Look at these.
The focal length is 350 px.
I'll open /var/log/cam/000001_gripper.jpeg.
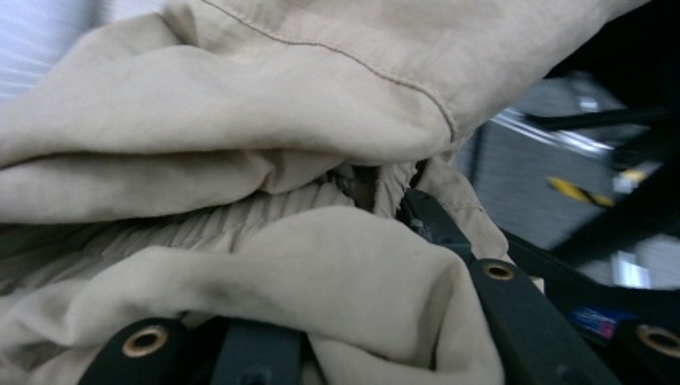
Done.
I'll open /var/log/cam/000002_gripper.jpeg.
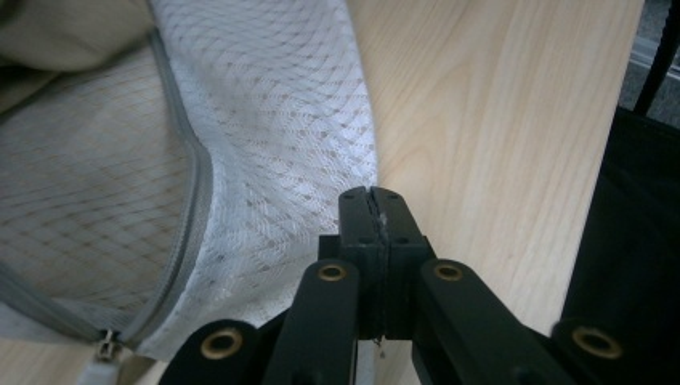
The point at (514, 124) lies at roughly five inches from the camera.
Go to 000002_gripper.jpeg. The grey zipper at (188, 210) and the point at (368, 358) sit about three inches from each other.
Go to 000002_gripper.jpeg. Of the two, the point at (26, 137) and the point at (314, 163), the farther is the point at (26, 137).
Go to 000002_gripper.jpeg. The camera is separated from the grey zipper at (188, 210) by four inches.
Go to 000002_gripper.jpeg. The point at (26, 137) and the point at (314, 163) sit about five inches from each other.
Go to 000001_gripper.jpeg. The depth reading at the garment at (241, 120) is three inches.
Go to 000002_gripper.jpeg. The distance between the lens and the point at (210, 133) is five inches.
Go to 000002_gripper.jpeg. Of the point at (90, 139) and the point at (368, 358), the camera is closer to the point at (368, 358).
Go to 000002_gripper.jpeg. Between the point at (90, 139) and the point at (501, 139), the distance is six inches.
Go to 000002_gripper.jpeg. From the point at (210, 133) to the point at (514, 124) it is five inches.
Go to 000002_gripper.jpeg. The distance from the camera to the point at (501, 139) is five inches.
